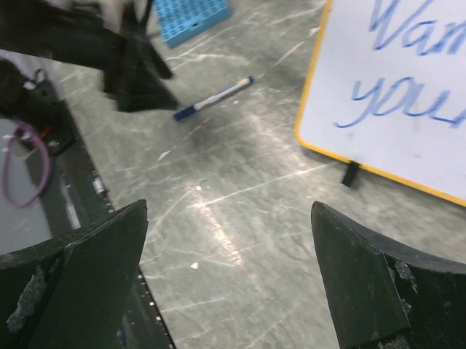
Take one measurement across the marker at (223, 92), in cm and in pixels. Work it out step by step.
True size ≈ 14.1 cm
Edge pixels: (174, 118), (253, 78)
Size in the image = sqrt((253 - 174)^2 + (118 - 78)^2) = 89 px
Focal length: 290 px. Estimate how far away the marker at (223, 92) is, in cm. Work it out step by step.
Distance = focal length * true size / size in the image = 290 * 14.1 / 89 = 45.9 cm
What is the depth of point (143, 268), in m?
0.402
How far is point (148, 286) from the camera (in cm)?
39.3
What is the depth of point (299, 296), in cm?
32.7
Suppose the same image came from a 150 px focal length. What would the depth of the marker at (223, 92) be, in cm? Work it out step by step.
Distance = focal length * true size / size in the image = 150 * 14.1 / 89 = 23.8 cm
